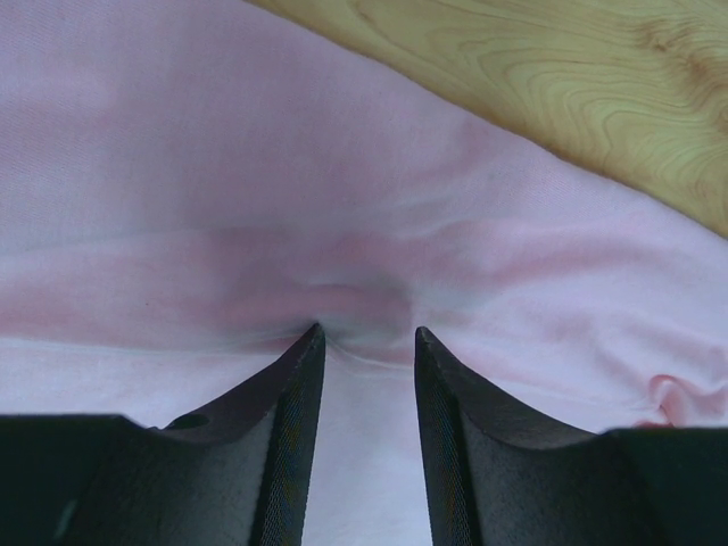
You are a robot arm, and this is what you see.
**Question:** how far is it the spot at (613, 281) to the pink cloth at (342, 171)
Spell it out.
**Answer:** one hundred twenty-one millimetres

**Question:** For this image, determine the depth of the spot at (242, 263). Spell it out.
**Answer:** one hundred thirty-three millimetres

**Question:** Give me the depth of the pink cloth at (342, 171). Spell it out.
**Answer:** one hundred twenty-four millimetres

